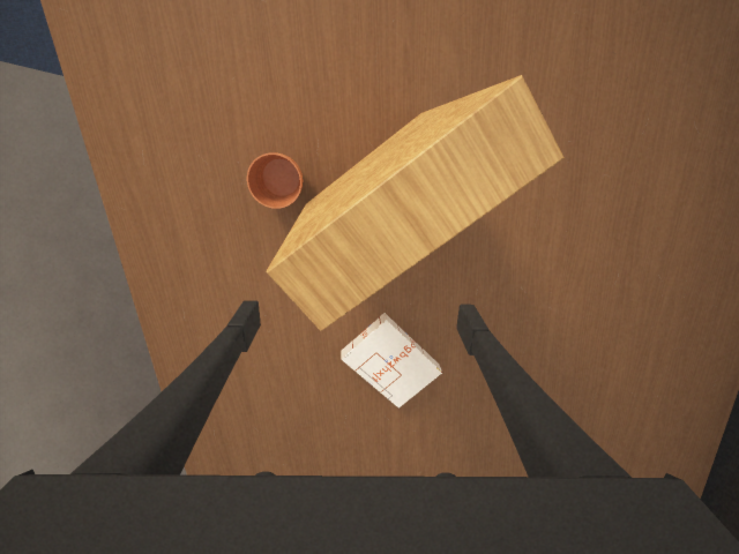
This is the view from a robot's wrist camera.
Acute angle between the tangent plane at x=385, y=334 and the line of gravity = 90 deg
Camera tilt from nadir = 20 deg
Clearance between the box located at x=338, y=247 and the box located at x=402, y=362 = 4.2 in
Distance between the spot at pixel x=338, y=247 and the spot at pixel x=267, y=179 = 8.6 in
